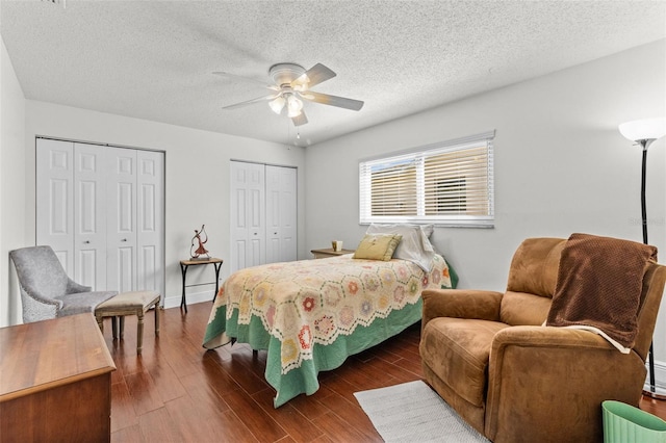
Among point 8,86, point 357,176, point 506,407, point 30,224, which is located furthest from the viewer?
point 357,176

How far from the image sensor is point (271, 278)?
7.87ft

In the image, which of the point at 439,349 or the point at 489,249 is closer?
the point at 439,349

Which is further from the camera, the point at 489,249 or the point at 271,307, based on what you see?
the point at 489,249

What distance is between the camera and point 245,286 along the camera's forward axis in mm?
2471

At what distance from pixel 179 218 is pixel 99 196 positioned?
94 cm

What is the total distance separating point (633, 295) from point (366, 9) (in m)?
2.14

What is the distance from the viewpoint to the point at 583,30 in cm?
212

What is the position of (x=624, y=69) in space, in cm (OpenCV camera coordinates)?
(229, -120, 238)

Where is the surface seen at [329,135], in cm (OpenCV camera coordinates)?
(-6, -138, 488)

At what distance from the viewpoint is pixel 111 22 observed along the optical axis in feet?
6.57

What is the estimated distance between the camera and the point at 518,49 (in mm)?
2350

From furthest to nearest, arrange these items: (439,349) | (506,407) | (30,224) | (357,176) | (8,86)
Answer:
1. (357,176)
2. (30,224)
3. (8,86)
4. (439,349)
5. (506,407)

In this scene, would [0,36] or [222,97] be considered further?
[222,97]

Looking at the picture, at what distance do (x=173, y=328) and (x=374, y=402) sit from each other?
2.48 meters

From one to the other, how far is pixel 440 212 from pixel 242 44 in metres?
2.71

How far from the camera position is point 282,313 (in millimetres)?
2021

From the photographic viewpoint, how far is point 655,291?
1.51 metres

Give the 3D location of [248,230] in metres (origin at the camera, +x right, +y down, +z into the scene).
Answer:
(-1.40, 0.15, 5.03)

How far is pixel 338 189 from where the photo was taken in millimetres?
4996

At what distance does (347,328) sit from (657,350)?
2317 millimetres

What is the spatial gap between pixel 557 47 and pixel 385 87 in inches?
54.6

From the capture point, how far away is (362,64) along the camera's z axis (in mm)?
2561
